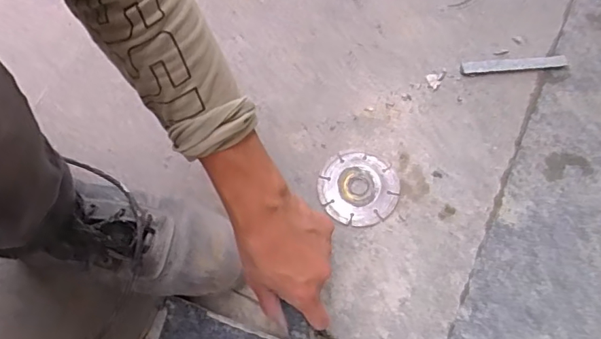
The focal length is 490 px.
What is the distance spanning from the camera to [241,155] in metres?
0.402

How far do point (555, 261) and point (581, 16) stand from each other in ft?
1.143

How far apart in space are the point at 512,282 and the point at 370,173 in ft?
0.681

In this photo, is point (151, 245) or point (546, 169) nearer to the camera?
point (151, 245)

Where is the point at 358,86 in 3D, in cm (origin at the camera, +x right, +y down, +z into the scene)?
(7.9, -11.2, 66.2)

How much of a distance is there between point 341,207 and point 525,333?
0.251 meters

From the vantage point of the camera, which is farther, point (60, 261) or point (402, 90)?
point (402, 90)

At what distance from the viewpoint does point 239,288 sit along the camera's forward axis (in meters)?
0.573

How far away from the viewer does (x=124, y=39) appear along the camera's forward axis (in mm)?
344

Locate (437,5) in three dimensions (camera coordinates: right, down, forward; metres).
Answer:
(0.195, -0.233, 0.696)

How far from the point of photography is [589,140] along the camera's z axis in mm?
625

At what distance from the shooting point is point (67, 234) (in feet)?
1.494

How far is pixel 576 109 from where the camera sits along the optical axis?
0.638 meters

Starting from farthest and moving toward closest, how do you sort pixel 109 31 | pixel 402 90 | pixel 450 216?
pixel 402 90 → pixel 450 216 → pixel 109 31

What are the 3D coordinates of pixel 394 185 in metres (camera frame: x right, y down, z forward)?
(0.118, 0.020, 0.612)

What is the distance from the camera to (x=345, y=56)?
68.3cm

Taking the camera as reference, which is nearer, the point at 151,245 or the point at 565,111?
the point at 151,245

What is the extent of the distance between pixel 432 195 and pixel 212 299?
29.4cm

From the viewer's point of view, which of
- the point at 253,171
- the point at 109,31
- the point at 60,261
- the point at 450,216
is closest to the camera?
the point at 109,31

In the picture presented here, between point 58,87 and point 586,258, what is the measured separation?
0.704 m

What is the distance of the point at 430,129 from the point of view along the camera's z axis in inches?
25.05

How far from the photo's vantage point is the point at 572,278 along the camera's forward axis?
0.571 metres

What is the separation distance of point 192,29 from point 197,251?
0.836ft
